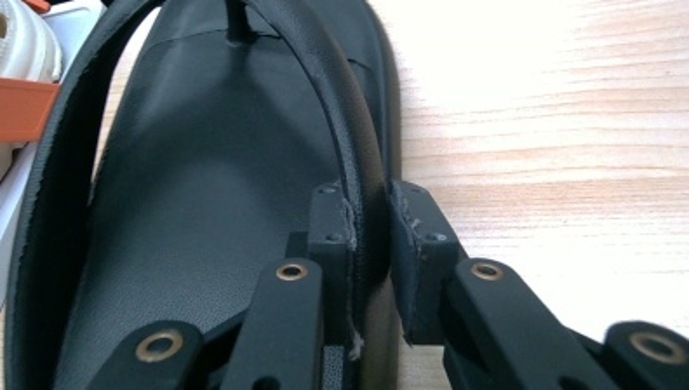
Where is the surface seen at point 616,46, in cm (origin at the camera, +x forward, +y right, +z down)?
(15.4, 11.0, -6.0)

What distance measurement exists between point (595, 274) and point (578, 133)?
0.175ft

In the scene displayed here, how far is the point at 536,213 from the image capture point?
133 mm

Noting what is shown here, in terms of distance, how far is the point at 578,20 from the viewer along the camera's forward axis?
0.539ft

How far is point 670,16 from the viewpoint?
154 mm

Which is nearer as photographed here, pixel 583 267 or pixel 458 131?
pixel 583 267

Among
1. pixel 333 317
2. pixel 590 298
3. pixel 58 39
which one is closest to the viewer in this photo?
pixel 333 317

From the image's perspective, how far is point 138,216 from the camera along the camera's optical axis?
16.0cm

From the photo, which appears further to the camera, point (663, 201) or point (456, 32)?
point (456, 32)

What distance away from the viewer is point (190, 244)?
0.144m

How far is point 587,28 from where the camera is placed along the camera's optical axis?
0.161m

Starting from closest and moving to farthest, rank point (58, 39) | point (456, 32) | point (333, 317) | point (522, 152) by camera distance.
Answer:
1. point (333, 317)
2. point (522, 152)
3. point (456, 32)
4. point (58, 39)

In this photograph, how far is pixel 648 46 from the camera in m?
0.151

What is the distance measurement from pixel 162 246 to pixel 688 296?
0.177 m

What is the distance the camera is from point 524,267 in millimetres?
126

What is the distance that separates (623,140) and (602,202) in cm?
2.7

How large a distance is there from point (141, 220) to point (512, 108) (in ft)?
0.528

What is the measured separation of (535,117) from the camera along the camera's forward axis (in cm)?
14.9

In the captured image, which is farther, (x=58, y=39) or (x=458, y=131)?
(x=58, y=39)

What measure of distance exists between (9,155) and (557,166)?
0.262 metres

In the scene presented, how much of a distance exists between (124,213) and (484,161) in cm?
15.3

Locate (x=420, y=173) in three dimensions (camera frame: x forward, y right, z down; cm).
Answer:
(15.1, 3.0, -0.9)

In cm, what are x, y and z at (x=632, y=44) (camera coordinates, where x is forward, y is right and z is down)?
(15.3, 11.6, -6.1)
